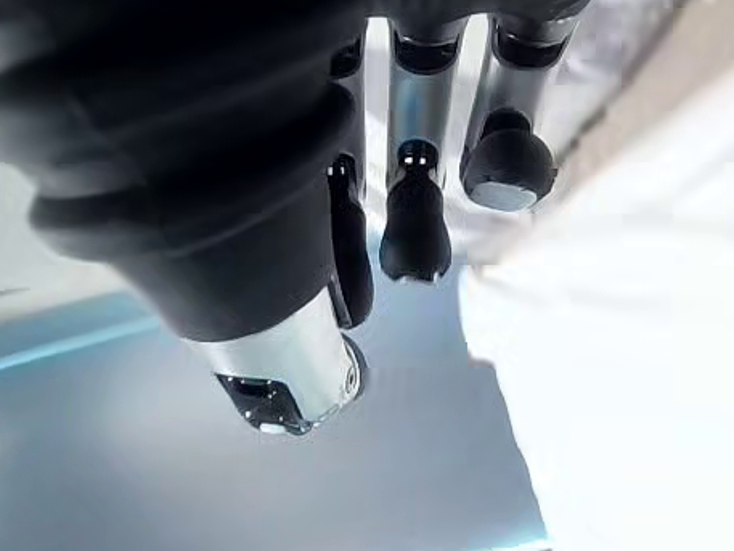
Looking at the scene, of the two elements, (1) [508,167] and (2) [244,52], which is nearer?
(2) [244,52]

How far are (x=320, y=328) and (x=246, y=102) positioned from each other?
0.04m

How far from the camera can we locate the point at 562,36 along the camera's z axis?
0.356 ft

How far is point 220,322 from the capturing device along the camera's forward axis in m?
0.07

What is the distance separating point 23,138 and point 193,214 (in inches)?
0.70

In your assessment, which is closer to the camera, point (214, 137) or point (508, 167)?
point (214, 137)

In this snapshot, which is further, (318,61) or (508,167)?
(508,167)

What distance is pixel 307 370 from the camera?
0.265ft

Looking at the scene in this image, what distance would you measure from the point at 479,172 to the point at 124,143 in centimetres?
9.0

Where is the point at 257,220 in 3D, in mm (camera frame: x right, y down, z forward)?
(-13, -7, 58)

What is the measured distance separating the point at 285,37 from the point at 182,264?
0.03 metres

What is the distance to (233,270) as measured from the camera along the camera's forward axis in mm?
61

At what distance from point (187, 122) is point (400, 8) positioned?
1.83 inches

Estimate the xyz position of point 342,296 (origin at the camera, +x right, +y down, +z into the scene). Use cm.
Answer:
(-0.5, 0.4, 10.5)

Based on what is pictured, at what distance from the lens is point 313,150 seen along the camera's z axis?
5.8 centimetres

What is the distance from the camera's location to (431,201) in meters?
0.13

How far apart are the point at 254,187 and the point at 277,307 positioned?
0.02 m

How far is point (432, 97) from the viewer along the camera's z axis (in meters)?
0.14

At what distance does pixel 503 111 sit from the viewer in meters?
0.12

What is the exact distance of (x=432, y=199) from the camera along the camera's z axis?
135mm

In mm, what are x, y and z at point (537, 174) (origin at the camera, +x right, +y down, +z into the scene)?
(41, -24, 116)
